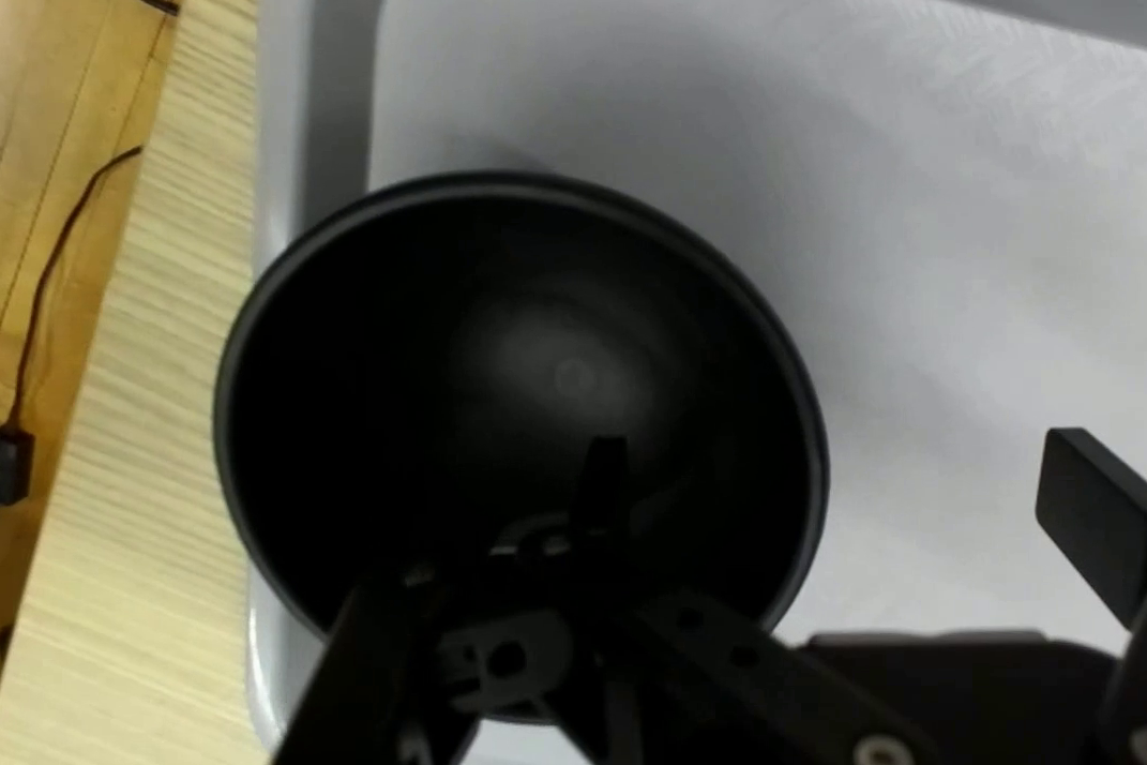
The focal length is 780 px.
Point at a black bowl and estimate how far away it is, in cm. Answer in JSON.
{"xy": [497, 319], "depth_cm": 19.1}
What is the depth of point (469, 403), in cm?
19.7
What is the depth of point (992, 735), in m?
0.078
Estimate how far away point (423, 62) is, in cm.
18.6
